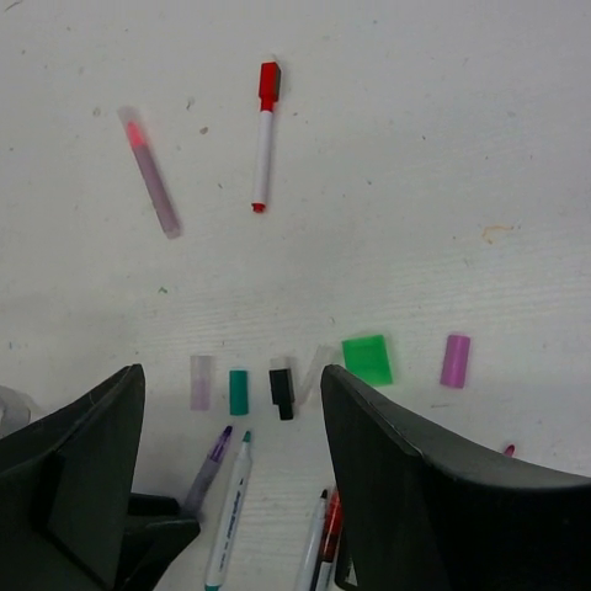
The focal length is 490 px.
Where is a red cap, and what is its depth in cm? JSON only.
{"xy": [269, 73], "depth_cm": 33.7}
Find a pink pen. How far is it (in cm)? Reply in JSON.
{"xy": [126, 113], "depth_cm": 39.7}
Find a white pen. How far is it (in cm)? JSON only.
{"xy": [241, 468], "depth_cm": 33.0}
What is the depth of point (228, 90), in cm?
36.3
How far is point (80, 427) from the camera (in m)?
0.096
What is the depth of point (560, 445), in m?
0.262
